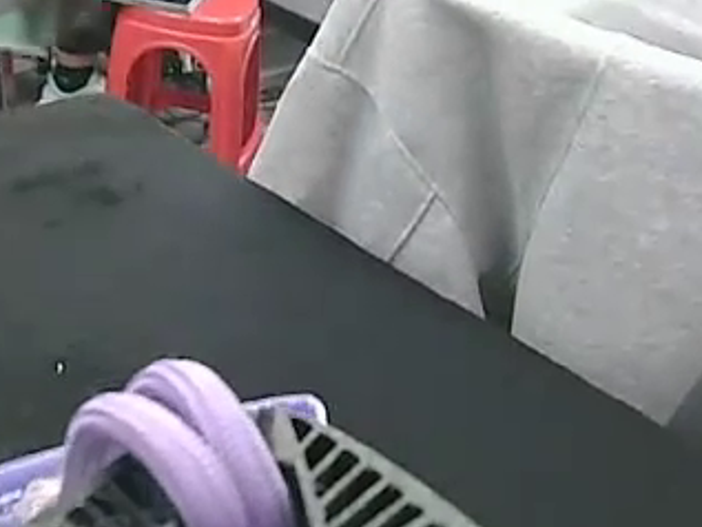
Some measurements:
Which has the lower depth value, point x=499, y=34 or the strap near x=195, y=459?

the strap near x=195, y=459

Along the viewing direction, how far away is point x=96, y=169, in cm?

Roughly 78.1 cm from the viewpoint.

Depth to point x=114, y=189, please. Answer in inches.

Somewhere near 29.9 in.

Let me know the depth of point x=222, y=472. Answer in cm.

Depth: 11.5 cm.

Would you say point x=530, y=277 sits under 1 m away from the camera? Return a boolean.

true

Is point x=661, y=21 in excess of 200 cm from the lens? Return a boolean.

false

